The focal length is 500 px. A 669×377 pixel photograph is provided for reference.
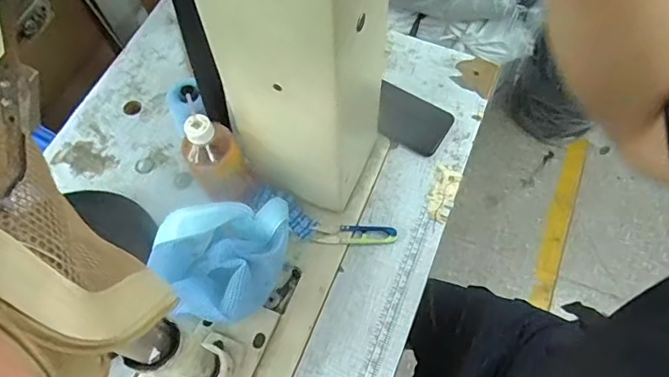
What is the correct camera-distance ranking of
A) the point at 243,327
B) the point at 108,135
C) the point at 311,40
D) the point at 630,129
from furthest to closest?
the point at 108,135 > the point at 243,327 > the point at 311,40 > the point at 630,129

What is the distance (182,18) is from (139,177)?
1.132 ft

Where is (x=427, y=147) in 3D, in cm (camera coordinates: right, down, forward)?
(14.5, -6.3, 76.7)

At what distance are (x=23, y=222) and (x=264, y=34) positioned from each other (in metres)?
0.273

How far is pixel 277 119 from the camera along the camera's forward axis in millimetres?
554

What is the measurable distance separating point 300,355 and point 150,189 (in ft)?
1.091

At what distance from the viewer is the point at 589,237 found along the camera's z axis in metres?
1.463

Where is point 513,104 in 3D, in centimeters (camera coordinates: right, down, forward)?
(60.7, -28.4, 167.5)

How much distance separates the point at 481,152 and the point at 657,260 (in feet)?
1.889

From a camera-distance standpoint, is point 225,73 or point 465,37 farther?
point 465,37

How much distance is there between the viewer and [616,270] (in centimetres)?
142.2

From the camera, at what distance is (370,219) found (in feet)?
2.332

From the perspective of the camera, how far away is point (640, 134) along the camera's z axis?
14.64 inches

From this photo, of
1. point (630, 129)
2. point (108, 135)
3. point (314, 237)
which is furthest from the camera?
point (108, 135)

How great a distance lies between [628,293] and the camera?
1387mm

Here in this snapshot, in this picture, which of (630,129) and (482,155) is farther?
(482,155)

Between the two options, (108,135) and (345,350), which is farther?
(108,135)

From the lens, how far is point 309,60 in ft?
1.485

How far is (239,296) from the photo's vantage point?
1.921 feet

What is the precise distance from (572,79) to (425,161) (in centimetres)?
39.7

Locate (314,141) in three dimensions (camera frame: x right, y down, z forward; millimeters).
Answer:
(-23, -54, 568)

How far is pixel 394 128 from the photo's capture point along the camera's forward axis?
0.772m

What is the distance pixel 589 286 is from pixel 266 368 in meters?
1.158
